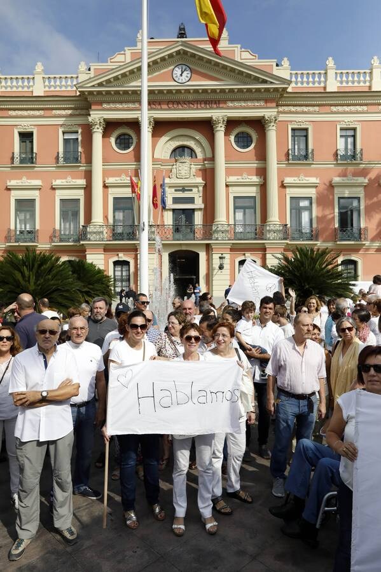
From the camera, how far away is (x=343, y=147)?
2525 cm

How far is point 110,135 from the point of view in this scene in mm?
25297

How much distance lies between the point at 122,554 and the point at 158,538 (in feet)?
1.13

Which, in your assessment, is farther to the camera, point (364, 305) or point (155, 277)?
point (155, 277)

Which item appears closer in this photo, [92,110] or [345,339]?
[345,339]

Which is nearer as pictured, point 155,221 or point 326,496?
point 326,496

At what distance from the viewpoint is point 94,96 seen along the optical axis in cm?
2427

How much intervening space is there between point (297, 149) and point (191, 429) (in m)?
25.3

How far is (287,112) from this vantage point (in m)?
25.1

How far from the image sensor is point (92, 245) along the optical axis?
24.5 m

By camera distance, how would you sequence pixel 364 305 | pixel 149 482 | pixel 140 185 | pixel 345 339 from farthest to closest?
pixel 140 185 → pixel 364 305 → pixel 345 339 → pixel 149 482

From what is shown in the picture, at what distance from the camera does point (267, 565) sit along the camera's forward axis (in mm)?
3062

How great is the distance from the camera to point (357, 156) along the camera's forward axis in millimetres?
24891

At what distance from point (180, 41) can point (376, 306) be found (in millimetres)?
23928

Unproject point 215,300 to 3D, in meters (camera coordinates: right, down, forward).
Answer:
(1.58, 0.91, 23.89)

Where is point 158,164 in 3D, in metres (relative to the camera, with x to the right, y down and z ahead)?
(-2.19, -8.23, 25.34)

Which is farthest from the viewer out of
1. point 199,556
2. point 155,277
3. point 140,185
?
point 155,277

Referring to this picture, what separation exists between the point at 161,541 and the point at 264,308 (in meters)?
3.24

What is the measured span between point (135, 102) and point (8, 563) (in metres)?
25.8

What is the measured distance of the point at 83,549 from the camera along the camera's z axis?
3254mm

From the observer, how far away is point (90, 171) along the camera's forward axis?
25.5m

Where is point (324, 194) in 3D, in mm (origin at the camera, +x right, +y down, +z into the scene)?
(8954, -6162, 25156)

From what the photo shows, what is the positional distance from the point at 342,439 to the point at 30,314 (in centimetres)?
417
